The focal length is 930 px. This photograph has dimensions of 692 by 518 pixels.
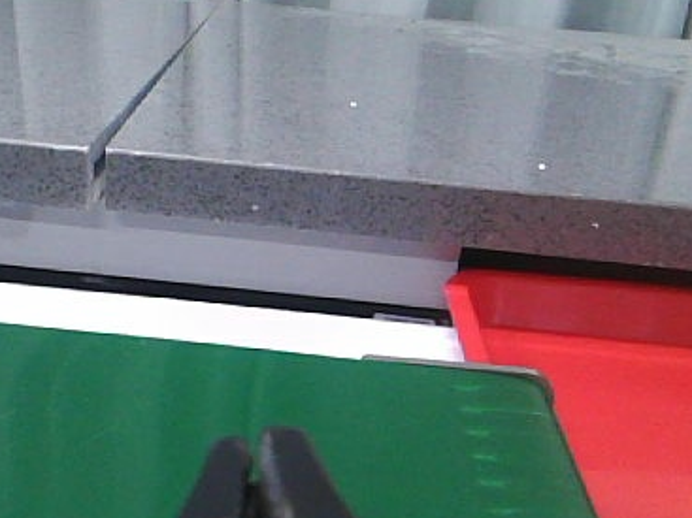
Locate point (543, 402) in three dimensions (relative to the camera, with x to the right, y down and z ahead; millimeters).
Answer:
(78, 57, 380)

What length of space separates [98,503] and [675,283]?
1.313 feet

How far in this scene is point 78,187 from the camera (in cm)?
53.0

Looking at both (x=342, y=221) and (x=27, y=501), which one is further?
(x=342, y=221)

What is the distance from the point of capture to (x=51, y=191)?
0.530m

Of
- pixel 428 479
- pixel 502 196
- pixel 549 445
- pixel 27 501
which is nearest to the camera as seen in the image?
pixel 27 501

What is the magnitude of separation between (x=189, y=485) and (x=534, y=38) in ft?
2.843

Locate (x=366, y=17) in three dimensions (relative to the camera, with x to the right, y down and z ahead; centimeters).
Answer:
(2.4, -28.6, 110.8)

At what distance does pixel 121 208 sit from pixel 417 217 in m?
0.173

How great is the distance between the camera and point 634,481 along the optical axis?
0.454 m

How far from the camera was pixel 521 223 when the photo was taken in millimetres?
543

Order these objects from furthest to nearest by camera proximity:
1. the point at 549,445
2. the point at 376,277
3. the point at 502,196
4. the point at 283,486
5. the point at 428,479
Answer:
1. the point at 376,277
2. the point at 502,196
3. the point at 549,445
4. the point at 428,479
5. the point at 283,486

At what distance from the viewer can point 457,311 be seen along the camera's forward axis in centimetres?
53.6

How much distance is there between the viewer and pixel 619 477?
45.6 cm

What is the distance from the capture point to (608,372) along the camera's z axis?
0.549 m

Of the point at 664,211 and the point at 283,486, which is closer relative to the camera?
the point at 283,486

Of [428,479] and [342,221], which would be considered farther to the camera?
[342,221]

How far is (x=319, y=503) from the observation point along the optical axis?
3.67 inches

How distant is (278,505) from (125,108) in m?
0.556

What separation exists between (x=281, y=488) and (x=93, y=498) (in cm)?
21.5

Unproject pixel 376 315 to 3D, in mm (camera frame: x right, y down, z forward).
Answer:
(19, 35, 585)

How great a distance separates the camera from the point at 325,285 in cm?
57.8

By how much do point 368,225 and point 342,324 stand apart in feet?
0.216
